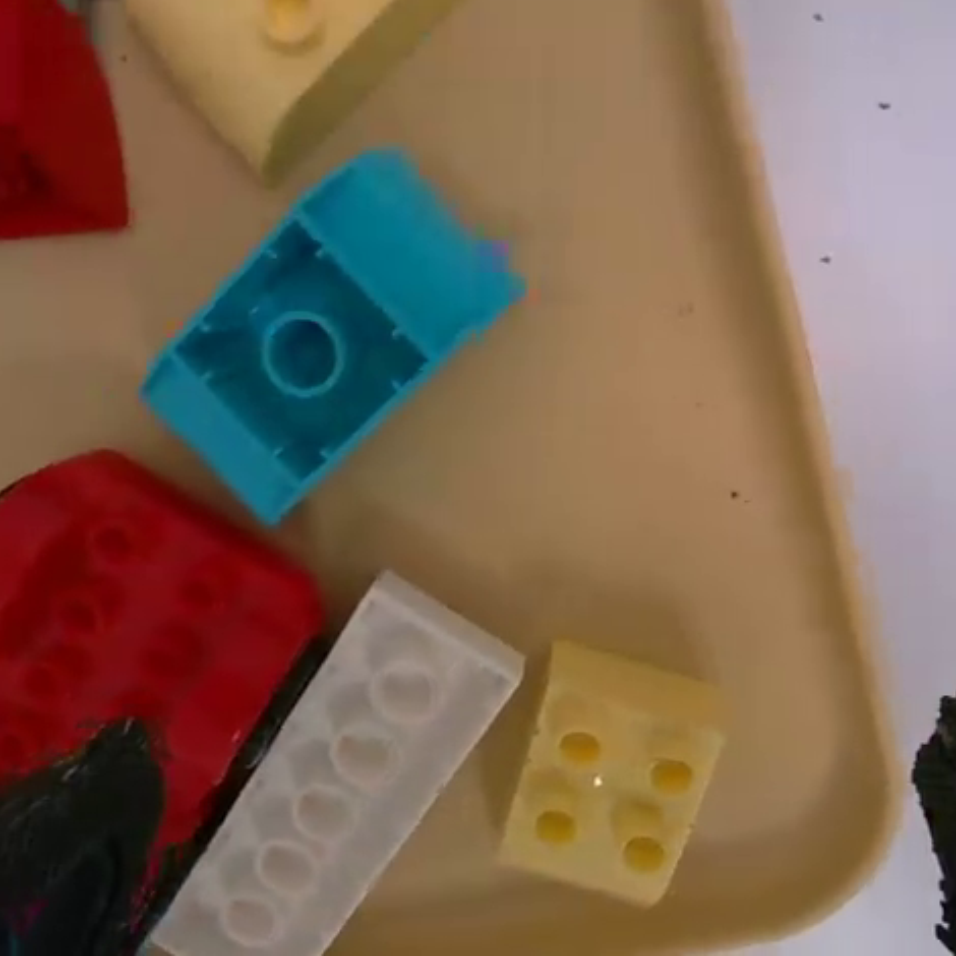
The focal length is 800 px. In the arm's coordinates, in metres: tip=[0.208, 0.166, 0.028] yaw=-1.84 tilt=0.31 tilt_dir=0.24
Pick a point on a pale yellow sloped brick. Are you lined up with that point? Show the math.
Pale yellow sloped brick: pixel (316, 41)
Spot straight below the gripper: (579, 595)
Offset right in the image ≈ -0.036 m
Offset up in the image ≈ 0.094 m
Image right, in the arm's axes = (cos(yaw), sin(yaw)) = (cos(-1.84), sin(-1.84)) = (-0.266, -0.964)
Image up, in the arm's axes = (-sin(yaw), cos(yaw)) = (0.964, -0.266)
Move = offset right × image right + offset up × image up = -0.036 × (-0.266, -0.964) + 0.094 × (0.964, -0.266) = (0.100, 0.010) m
Goal = tip + move = (0.208, 0.166) + (0.100, 0.010) = (0.308, 0.176) m
Distance to move = √(0.100² + 0.010²) = 0.100 m
Lined up (within 0.02 m)? 0.100 ≥ 0.02, so no
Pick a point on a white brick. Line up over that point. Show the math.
White brick: pixel (336, 784)
Spot straight below the gripper: (579, 595)
Offset right in the image ≈ -0.044 m
Offset up in the image ≈ -0.035 m
Image right, in the arm's axes = (cos(yaw), sin(yaw)) = (cos(-1.84), sin(-1.84)) = (-0.266, -0.964)
Image up, in the arm's axes = (-sin(yaw), cos(yaw)) = (0.964, -0.266)
Move = offset right × image right + offset up × image up = -0.044 × (-0.266, -0.964) + (-0.035) × (0.964, -0.266) = (-0.022, 0.052) m
Goal = tip + move = (0.208, 0.166) + (-0.022, 0.052) = (0.186, 0.218) m
Distance to move = √((-0.022)² + 0.052²) = 0.056 m
Lined up already (within 0.02 m)? 0.056 ≥ 0.02, so no
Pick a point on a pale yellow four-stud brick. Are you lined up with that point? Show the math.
Pale yellow four-stud brick: pixel (615, 775)
Spot straight below the gripper: (579, 595)
Offset right in the image ≈ 0.009 m
Offset up in the image ≈ -0.028 m
Image right, in the arm's axes = (cos(yaw), sin(yaw)) = (cos(-1.84), sin(-1.84)) = (-0.266, -0.964)
Image up, in the arm's axes = (-sin(yaw), cos(yaw)) = (0.964, -0.266)
Move = offset right × image right + offset up × image up = 0.009 × (-0.266, -0.964) + (-0.028) × (0.964, -0.266) = (-0.029, -0.001) m
Goal = tip + move = (0.208, 0.166) + (-0.029, -0.001) = (0.179, 0.165) m
Distance to move = √((-0.029)² + (-0.001)²) = 0.029 m
Lined up (within 0.02 m)? 0.029 ≥ 0.02, so no
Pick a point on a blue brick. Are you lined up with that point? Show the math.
Blue brick: pixel (336, 326)
Spot straight below the gripper: (579, 595)
Offset right in the image ≈ -0.036 m
Offset up in the image ≈ 0.051 m
Image right, in the arm's axes = (cos(yaw), sin(yaw)) = (cos(-1.84), sin(-1.84)) = (-0.266, -0.964)
Image up, in the arm's axes = (-sin(yaw), cos(yaw)) = (0.964, -0.266)
Move = offset right × image right + offset up × image up = -0.036 × (-0.266, -0.964) + 0.051 × (0.964, -0.266) = (0.059, 0.021) m
Goal = tip + move = (0.208, 0.166) + (0.059, 0.021) = (0.267, 0.187) m
Distance to move = √(0.059² + 0.021²) = 0.063 m
Lined up (within 0.02 m)? 0.063 ≥ 0.02, so no
